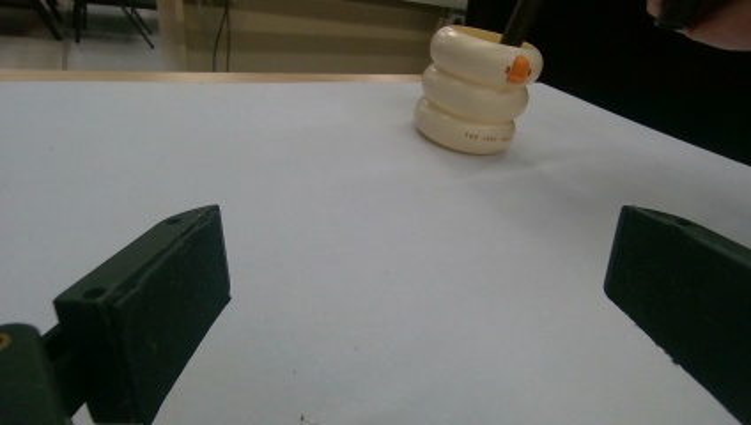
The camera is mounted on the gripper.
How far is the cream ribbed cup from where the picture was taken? around 32.9 cm
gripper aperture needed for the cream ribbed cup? around 9.8 cm
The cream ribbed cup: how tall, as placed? around 9.7 cm
